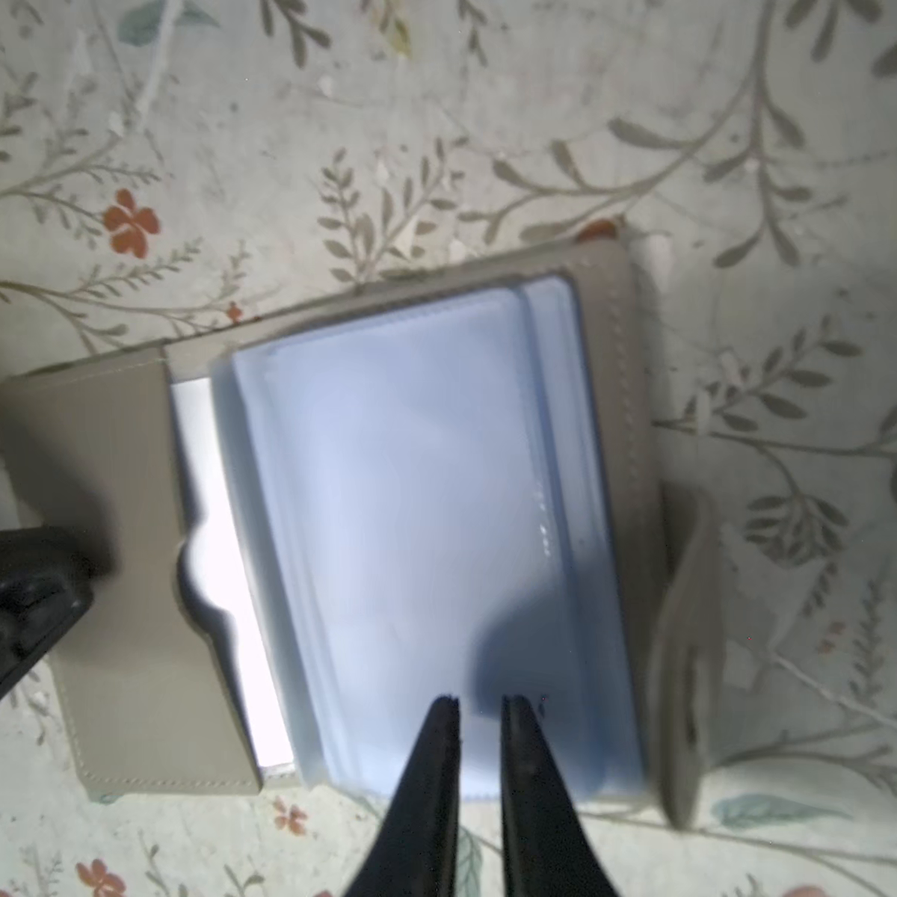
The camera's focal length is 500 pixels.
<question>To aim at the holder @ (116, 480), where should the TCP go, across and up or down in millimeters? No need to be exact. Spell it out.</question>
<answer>left eighty-seven millimetres and up twenty-four millimetres</answer>
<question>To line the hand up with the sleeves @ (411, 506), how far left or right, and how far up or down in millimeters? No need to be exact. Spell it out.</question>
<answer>left thirteen millimetres and up thirty-three millimetres</answer>
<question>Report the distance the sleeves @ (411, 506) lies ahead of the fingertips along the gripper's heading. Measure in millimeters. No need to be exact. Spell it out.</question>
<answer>twenty millimetres</answer>
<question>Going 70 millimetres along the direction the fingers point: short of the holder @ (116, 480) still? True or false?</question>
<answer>false</answer>
